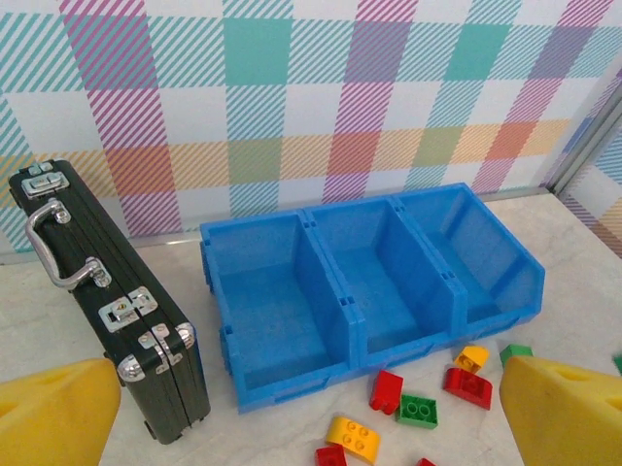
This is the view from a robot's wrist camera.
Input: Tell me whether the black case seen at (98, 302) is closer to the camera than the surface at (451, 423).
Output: Yes.
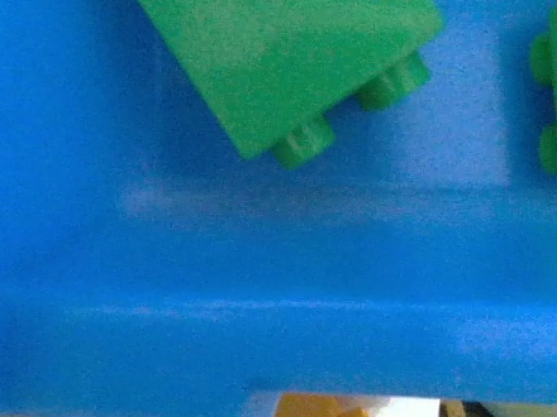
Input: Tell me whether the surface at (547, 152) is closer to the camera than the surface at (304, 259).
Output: No.
